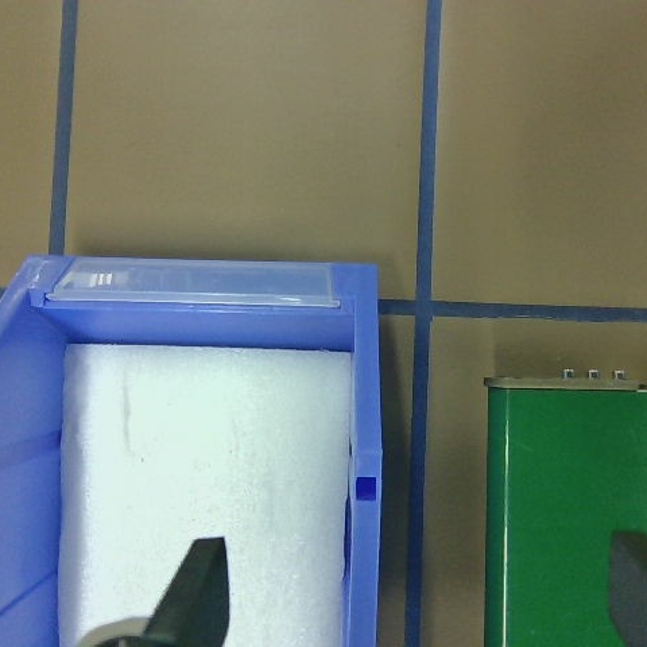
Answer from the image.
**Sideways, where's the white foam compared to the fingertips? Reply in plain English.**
119 mm left, roughly.

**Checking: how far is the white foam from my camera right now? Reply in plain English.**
Close to 373 mm.

